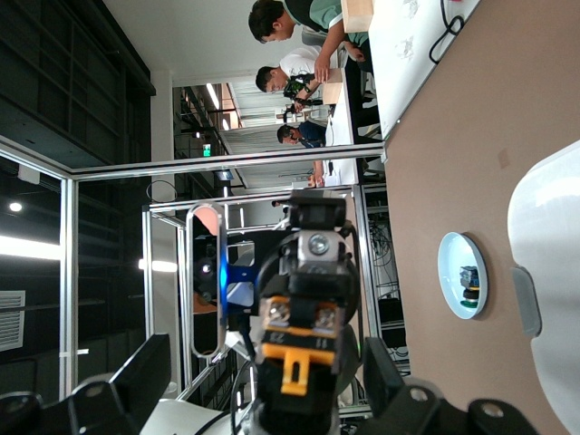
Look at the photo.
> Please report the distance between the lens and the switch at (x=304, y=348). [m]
0.156 m.
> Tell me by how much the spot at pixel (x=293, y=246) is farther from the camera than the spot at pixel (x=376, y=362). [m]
0.083 m.
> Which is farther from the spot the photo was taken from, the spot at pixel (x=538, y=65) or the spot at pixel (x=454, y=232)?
The spot at pixel (x=454, y=232).
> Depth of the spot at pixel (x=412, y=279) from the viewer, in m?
1.114 m.
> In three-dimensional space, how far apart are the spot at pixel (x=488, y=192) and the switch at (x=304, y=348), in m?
0.619 m.
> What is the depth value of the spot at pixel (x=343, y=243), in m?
0.195 m.
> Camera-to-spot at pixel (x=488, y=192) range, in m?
0.649 m.
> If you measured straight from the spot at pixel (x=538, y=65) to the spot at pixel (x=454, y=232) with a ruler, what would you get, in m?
0.370 m.
